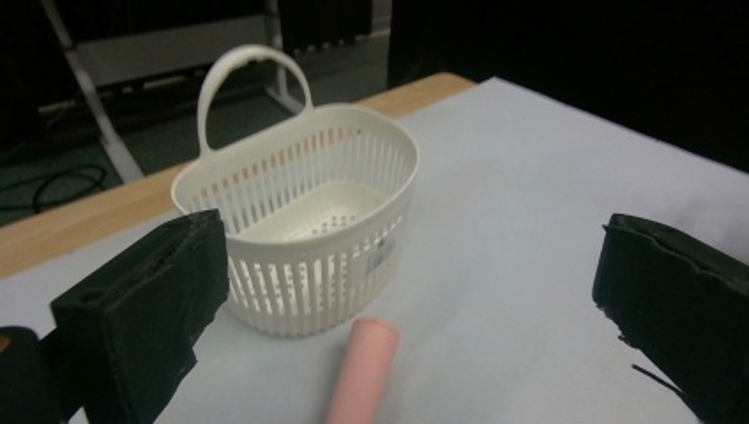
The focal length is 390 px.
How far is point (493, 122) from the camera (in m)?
0.507
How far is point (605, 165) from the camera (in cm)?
44.1
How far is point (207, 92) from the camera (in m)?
0.223
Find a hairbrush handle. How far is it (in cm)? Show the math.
Pixel: (363, 371)
Endpoints: (342, 368), (386, 381)
Apparent span = sqrt((386 - 342)^2 + (381 - 368)^2) = 46 px
Physical span: about 2.6 cm
Distance = focal length * physical span / apparent span = 390 * 2.6 / 46 = 22.0 cm
